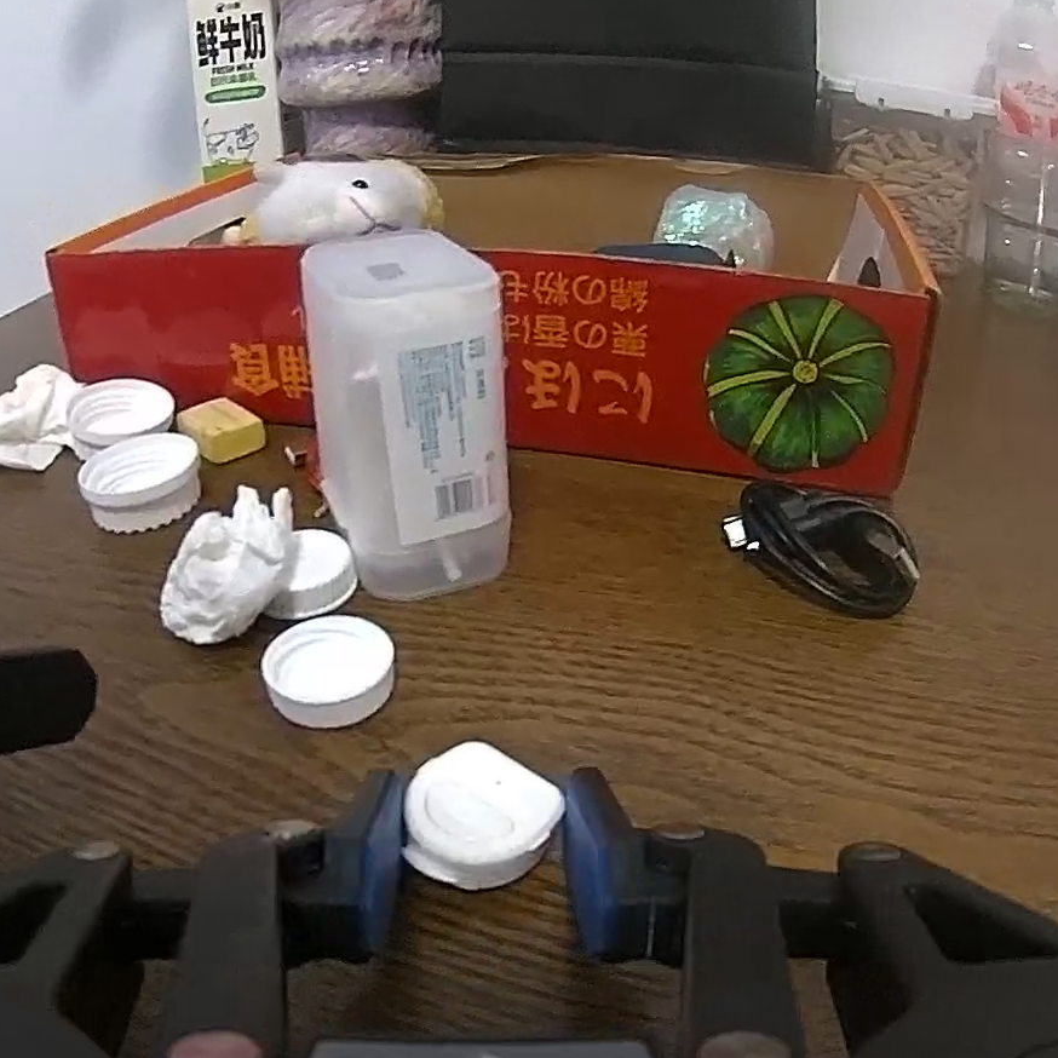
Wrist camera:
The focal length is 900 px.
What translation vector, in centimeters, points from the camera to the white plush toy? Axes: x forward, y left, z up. 33.2, 6.9, 15.1
